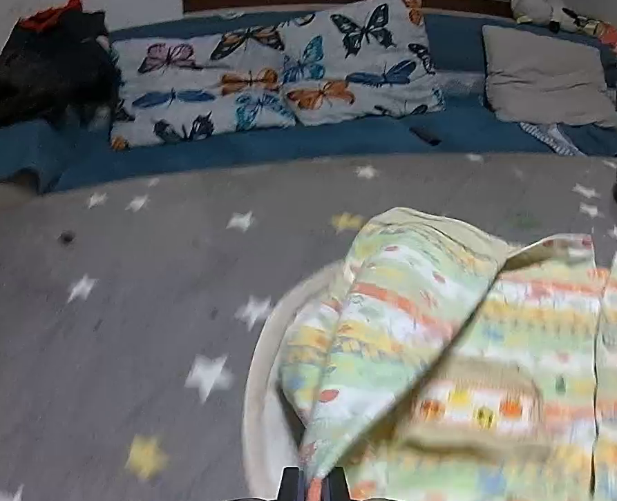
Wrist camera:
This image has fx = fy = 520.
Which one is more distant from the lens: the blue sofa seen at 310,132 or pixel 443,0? pixel 443,0
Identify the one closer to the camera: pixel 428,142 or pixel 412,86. pixel 428,142
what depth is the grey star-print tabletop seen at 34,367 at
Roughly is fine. 1 ft
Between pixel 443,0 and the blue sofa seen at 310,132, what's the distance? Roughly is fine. 4 ft
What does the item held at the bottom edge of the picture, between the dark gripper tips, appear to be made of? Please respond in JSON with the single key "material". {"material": "fabric"}
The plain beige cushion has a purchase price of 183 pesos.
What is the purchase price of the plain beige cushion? The purchase price of the plain beige cushion is 183 pesos.
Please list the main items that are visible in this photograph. Patterned cloth garment, star-print surface, butterfly cushions, plain beige cushion, blue seat, gripper tips
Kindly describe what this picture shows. A gripper holds part of a pastel striped cloth item lying on a grey surface printed with stars, with butterfly-patterned cushions resting on a blue seat in the background.
